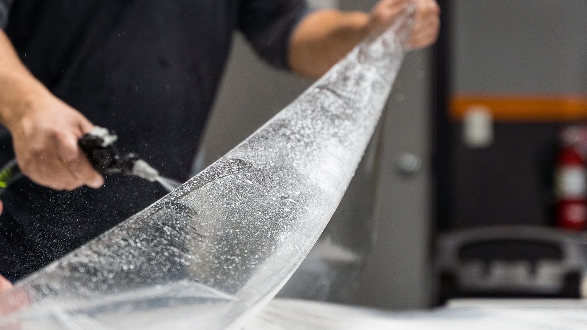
Q: Tell me the distance from the camera to the spray nozzle at column 113, row 156.
A) 0.50 m
B) 0.11 m
C) 1.04 m
D) 0.24 m
A: C
